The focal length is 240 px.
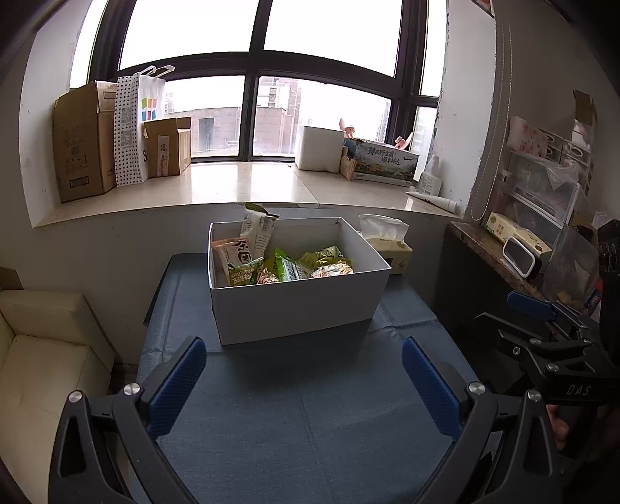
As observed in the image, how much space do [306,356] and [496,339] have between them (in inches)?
11.65

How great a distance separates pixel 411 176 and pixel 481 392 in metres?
1.03

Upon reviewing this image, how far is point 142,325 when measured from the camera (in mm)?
644

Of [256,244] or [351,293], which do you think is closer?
[351,293]

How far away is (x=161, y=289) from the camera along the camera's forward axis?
438mm

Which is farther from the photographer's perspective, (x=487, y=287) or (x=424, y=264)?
(x=487, y=287)

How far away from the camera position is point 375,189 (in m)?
0.78

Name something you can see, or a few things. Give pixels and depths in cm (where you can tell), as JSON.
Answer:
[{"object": "wide window sill", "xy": [240, 186]}, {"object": "desk", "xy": [310, 419], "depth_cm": 27.4}]

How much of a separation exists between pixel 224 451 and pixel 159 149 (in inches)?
33.86

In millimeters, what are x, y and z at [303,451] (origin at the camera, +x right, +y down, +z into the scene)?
(-3, 229, 234)

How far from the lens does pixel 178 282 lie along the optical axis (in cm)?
46.1

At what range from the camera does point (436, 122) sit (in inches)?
29.11

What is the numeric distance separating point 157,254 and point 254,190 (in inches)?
12.10

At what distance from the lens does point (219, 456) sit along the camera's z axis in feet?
0.69

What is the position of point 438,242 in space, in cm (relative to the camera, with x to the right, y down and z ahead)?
(46.3, -9.3, 73.8)

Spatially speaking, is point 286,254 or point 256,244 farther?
point 286,254

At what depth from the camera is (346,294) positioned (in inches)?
14.80

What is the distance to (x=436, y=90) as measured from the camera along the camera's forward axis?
2.422 feet
